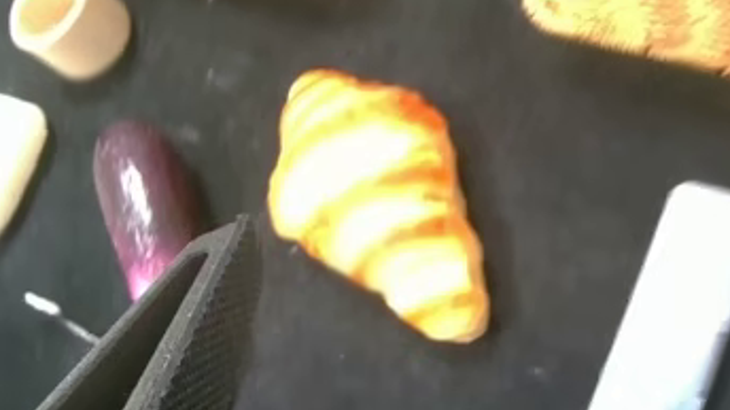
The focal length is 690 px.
(1) If the croissant is struck on the side facing toward the beige cup, which way does it get knocked from the camera's view, right or left?
A. left
B. right
Solution: B.
(2) If you scatter-plot the objects' pixel coordinates on matplotlib's default y-up axes without inverting them, which of the beige cup or the croissant is plotted lower?
A. the beige cup
B. the croissant
Solution: A.
(3) Turn this picture upside down. Is the croissant then on the right or left of the beige cup?
A. left
B. right
Solution: A.
